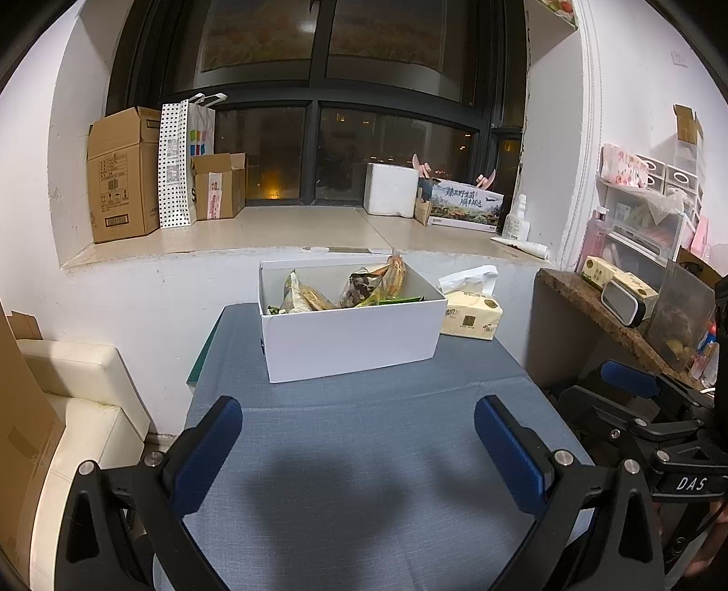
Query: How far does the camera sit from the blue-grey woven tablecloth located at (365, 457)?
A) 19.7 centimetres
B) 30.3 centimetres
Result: B
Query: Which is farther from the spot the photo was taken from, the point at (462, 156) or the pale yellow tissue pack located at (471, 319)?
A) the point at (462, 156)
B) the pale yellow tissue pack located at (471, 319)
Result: A
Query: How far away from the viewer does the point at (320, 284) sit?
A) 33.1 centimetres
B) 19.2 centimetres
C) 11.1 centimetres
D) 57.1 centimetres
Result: D
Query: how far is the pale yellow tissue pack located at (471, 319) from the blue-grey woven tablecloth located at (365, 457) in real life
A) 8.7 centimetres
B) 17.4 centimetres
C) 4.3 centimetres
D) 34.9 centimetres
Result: D
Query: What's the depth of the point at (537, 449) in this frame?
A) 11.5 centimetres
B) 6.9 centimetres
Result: B
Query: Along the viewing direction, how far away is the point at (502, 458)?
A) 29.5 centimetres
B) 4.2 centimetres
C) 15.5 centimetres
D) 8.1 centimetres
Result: D
